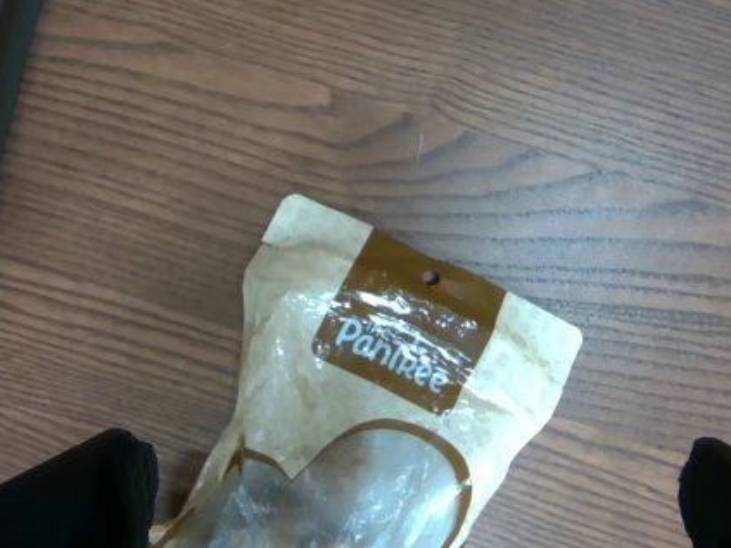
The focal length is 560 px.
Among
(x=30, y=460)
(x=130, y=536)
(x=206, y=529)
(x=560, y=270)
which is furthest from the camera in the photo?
(x=30, y=460)

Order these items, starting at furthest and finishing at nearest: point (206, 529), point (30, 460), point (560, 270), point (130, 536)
1. point (30, 460)
2. point (560, 270)
3. point (206, 529)
4. point (130, 536)

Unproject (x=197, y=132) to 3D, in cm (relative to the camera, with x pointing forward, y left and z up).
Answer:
(27.4, 7.9, 6.8)

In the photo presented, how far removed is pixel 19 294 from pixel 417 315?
7.59 inches

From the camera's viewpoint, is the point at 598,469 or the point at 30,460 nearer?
the point at 598,469

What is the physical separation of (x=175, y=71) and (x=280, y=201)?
80mm

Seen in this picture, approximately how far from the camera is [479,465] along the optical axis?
10.07 inches

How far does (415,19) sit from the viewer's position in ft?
0.862

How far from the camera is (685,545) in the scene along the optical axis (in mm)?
260

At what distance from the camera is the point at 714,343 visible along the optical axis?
255 millimetres

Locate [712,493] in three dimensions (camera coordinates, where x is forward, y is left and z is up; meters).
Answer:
(0.083, -0.054, -0.034)

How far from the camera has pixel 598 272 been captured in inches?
10.20

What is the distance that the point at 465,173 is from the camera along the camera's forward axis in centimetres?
26.3

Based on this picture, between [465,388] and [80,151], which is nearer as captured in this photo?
[465,388]

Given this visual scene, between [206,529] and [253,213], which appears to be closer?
[206,529]

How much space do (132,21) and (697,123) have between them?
0.274 metres

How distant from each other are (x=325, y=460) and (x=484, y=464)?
73 millimetres

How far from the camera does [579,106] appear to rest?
0.257m

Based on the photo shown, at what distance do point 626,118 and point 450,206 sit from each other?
0.094 m

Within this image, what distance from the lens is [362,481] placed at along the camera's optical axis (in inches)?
9.82

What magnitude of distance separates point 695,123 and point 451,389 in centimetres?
17.1

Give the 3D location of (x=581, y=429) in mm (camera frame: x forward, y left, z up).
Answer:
(262, -104, -75)

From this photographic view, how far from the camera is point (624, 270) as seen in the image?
0.258 m
